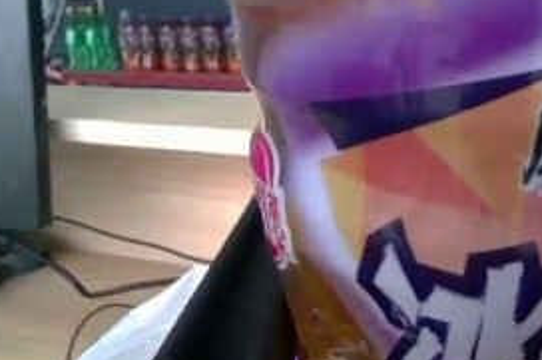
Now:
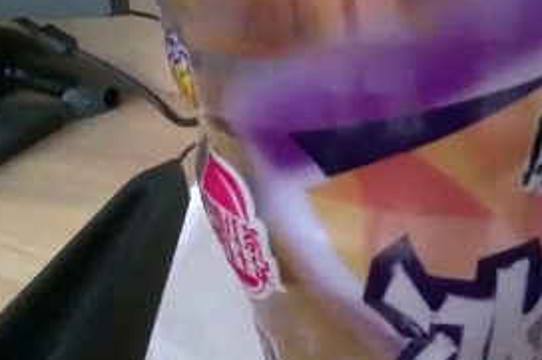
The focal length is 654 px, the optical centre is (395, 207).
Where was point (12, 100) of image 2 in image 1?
out of view
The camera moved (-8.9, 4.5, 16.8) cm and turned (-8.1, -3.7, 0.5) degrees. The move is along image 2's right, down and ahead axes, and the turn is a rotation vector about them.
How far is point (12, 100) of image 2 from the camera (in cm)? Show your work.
Same point in image 1: out of view, so can't triangulate
Depth ≈ 51.1 cm
